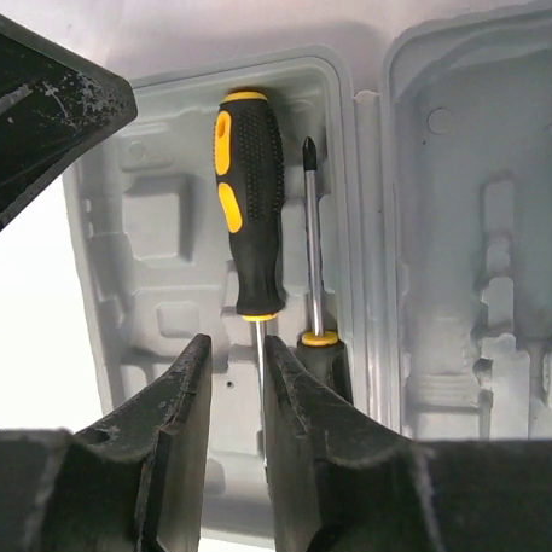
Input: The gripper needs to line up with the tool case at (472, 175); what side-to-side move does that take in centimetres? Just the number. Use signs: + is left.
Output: -8.5
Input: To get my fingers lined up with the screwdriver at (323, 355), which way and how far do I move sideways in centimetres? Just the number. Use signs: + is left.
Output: -3.3
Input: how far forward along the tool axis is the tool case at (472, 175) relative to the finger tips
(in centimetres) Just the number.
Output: 5.5
